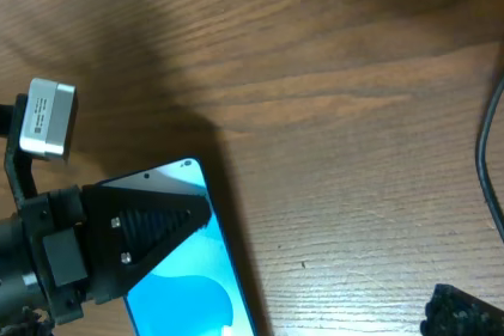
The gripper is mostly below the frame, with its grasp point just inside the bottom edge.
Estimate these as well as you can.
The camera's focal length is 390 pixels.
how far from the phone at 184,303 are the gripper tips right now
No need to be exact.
Roughly 17 cm.
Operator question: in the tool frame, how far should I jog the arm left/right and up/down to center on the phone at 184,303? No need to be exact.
2 cm left, 10 cm down.
